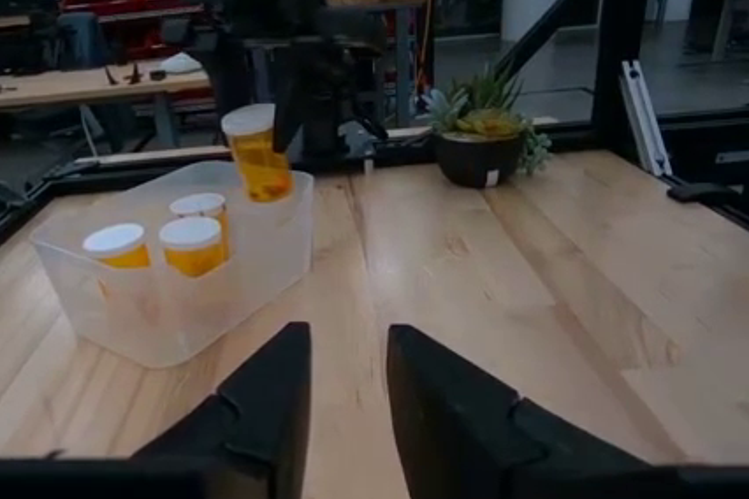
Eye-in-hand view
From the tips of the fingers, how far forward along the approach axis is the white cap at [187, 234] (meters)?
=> About 0.31 meters, forward only.
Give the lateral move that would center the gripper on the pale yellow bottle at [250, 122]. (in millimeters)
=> 56 millimeters to the left, more or less.
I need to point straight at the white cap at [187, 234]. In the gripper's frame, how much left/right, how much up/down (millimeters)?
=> The gripper should go 100 millimeters to the left and 73 millimeters down.
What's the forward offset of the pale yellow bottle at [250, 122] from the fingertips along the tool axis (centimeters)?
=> Close to 36 centimeters.
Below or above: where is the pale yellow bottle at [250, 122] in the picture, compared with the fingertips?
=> The pale yellow bottle at [250, 122] appears above the fingertips in the picture.
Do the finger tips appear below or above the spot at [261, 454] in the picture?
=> The finger tips appear above the spot at [261, 454] in the picture.
